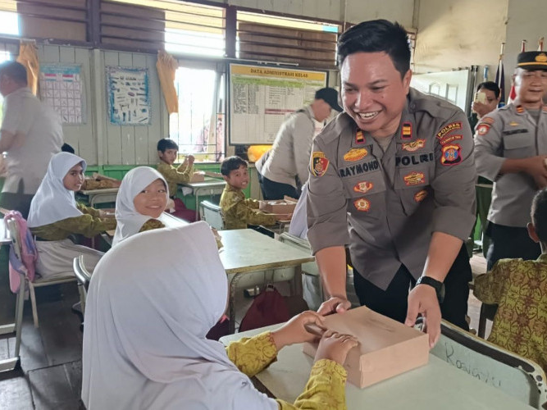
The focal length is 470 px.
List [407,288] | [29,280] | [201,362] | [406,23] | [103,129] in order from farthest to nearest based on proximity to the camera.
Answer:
[406,23] > [103,129] > [29,280] > [407,288] > [201,362]

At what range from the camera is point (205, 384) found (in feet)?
2.96

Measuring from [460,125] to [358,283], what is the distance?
2.20ft

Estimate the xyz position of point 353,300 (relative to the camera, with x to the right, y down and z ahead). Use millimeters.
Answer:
(416, 494, 2400)

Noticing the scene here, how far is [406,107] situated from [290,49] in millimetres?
4545

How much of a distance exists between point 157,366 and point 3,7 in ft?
15.1

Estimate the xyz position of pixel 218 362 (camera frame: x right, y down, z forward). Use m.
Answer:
(-0.11, 0.33, 0.97)

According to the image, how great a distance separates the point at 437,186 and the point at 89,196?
144 inches

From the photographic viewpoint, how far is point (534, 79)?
2263 millimetres

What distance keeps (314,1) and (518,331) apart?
527 cm

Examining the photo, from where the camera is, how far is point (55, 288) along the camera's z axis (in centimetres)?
375

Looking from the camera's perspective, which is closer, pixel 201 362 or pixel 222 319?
pixel 201 362

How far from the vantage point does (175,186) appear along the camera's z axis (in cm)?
490

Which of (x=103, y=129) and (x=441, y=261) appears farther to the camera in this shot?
(x=103, y=129)

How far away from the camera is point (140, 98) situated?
5.01 metres

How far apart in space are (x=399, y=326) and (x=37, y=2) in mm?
4632

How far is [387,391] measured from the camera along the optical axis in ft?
3.35

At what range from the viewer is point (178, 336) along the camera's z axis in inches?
36.6

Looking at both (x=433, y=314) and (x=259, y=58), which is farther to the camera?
(x=259, y=58)

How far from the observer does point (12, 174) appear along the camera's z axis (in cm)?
346

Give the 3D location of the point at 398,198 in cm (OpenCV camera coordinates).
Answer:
(41, -2, 152)

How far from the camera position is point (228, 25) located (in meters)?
5.29

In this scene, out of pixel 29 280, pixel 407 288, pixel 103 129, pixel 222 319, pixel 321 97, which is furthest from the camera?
pixel 103 129
